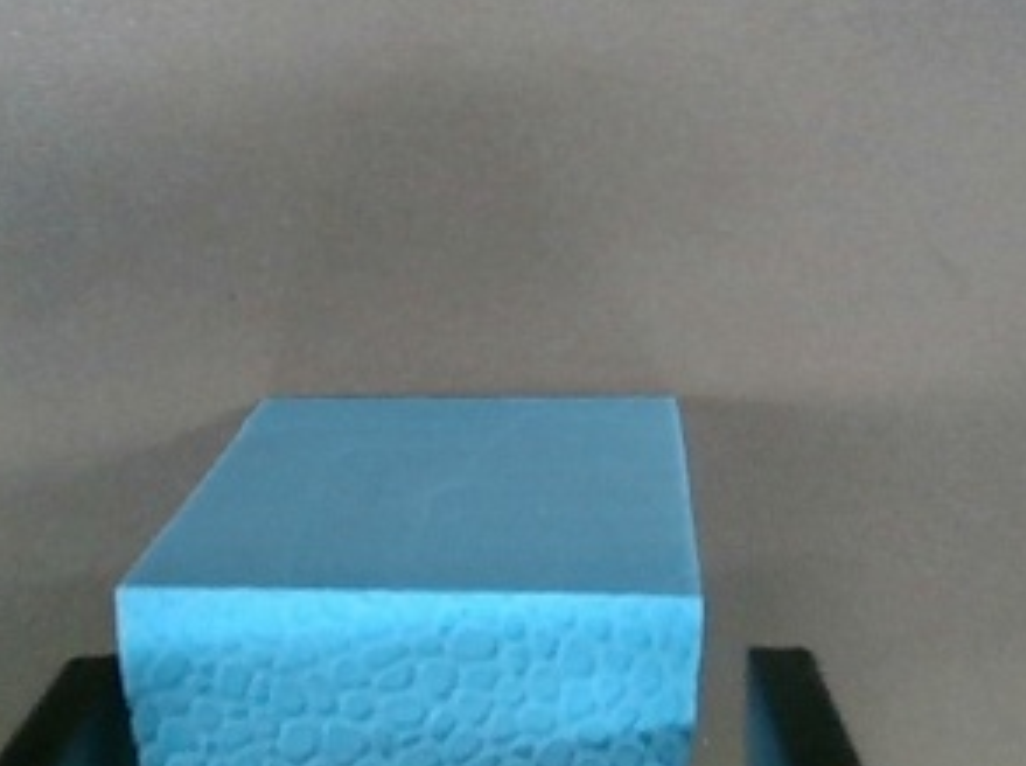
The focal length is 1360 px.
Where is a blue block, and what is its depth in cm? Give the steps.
Pixel: (407, 638)
Edges: (134, 720), (691, 720)
Apparent span = 691 - 134 = 557 px
Physical span ~ 5.5 cm
Depth = focal length * physical span / apparent span = 1360 * 5.5 / 557 = 13.4 cm
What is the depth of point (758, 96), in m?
0.181
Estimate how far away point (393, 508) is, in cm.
15.4
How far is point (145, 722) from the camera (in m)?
0.134
